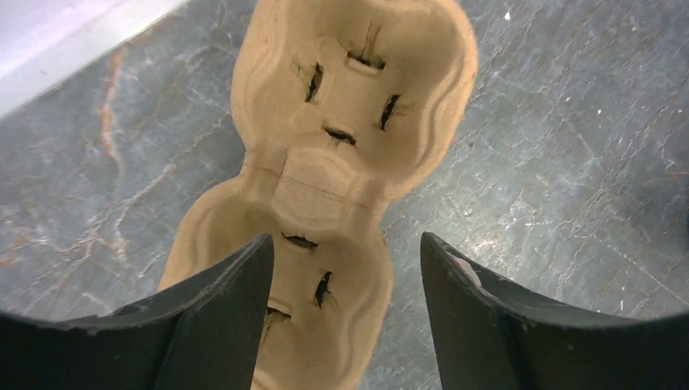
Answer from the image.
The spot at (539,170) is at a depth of 25 cm.
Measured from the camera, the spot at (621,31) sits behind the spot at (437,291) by 13 cm.
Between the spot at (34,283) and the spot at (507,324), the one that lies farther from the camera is the spot at (34,283).
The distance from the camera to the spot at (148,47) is 23 cm.
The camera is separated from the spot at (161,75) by 23 cm.
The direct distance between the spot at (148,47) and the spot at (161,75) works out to 2 cm.
